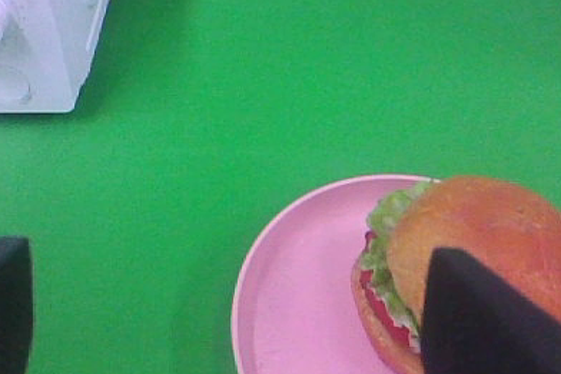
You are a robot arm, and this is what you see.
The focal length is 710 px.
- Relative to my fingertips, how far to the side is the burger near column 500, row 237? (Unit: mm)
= 129 right
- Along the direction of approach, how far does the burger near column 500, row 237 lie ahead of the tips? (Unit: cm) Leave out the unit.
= 19.2
